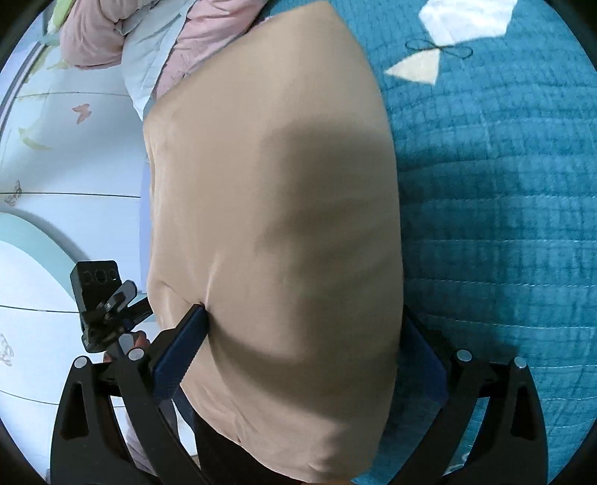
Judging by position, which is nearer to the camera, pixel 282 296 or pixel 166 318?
pixel 282 296

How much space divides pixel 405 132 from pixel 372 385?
12.4cm

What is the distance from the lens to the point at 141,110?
0.36 metres

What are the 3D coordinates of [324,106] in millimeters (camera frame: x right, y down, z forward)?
(10, -51, 76)

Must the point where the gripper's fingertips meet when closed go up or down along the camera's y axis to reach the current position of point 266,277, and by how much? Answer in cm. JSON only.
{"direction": "up", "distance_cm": 2.4}

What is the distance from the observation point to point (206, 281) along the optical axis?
10.9 centimetres

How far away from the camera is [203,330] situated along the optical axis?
10.7cm

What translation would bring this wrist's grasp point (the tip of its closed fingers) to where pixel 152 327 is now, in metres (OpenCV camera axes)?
(-0.516, 0.260, 0.518)

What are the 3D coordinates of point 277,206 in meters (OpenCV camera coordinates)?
(-0.008, -0.013, 0.081)

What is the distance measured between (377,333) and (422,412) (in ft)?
0.23

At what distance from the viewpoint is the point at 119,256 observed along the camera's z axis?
1.938ft

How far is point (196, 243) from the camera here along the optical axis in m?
0.11

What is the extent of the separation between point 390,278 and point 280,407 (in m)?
0.08

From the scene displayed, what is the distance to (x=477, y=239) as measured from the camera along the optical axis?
78mm

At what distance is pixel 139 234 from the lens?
637 millimetres

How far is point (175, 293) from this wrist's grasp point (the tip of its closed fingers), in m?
0.08

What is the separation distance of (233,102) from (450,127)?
0.345ft

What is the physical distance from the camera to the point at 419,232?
0.10 meters

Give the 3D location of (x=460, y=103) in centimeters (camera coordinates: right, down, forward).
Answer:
(8.0, -6.9, 7.6)

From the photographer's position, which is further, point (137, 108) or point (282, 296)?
point (137, 108)

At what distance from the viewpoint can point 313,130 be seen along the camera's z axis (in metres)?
0.08

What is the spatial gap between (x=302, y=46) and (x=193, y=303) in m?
0.14

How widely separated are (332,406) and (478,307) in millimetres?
78

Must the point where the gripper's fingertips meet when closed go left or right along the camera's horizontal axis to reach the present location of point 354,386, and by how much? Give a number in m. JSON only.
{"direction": "right", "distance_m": 0.022}

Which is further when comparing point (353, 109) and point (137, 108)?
point (137, 108)

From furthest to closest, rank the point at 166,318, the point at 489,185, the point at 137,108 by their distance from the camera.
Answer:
the point at 137,108 → the point at 166,318 → the point at 489,185

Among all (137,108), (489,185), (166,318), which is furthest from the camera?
(137,108)
